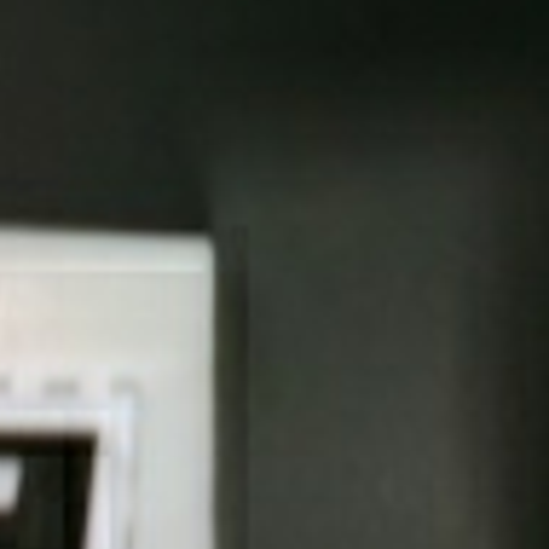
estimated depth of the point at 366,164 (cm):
7.6
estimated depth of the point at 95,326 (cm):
7.0
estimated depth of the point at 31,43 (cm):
7.2
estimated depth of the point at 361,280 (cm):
7.9
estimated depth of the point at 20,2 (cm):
7.1
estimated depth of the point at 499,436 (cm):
8.4
